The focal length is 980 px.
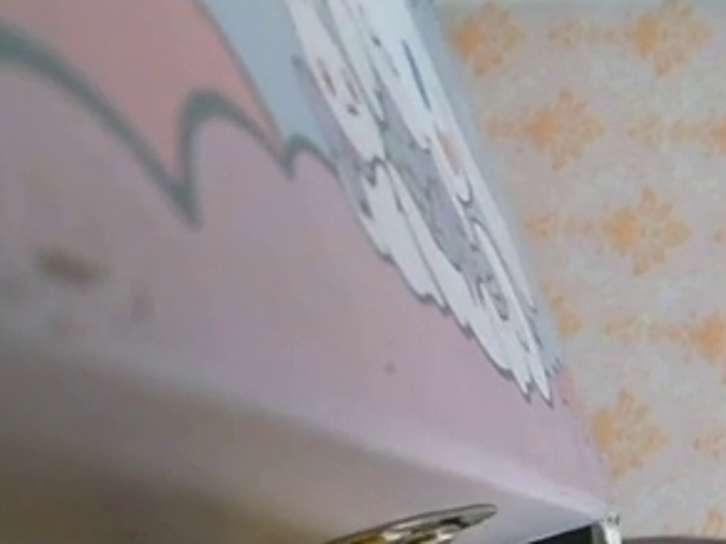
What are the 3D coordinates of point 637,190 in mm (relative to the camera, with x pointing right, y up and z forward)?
(188, 54, 727)

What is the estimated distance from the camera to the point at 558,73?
76.2 centimetres

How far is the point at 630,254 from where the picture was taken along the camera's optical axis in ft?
2.350

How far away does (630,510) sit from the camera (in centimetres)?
66.8

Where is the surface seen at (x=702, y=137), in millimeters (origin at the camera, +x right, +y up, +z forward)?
(229, 89, 729)

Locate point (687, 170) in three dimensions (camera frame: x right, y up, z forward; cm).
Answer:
(21.9, 6.7, 72.4)

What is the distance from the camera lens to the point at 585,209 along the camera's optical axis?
0.731 metres

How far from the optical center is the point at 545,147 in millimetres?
749

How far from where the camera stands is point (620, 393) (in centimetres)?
69.1

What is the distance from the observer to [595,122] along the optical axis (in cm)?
74.7

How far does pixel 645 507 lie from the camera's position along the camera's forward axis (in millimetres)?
667

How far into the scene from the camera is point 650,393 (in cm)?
68.8
